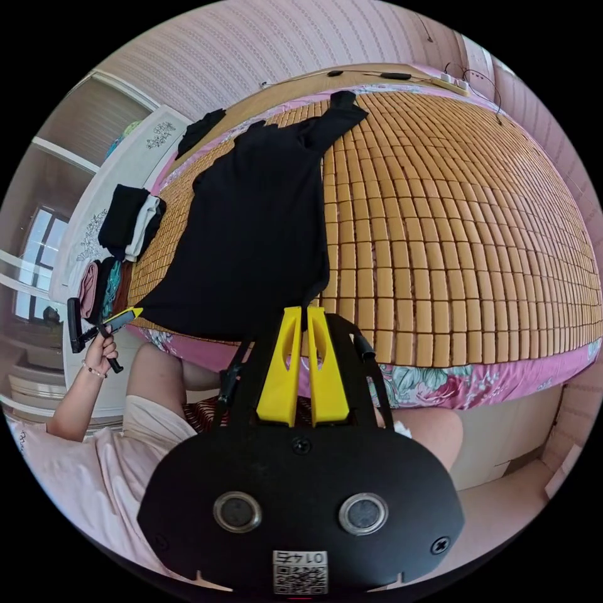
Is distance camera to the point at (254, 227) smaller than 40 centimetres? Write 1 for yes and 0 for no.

1

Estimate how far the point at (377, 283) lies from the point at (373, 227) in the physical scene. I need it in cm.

9.2 centimetres

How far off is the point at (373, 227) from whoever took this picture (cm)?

24.4 centimetres

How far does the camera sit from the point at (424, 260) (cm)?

20.8 centimetres

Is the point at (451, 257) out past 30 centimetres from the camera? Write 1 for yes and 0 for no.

0

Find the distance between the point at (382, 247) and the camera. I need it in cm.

23.5 centimetres

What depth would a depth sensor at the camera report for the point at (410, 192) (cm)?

22.6 centimetres

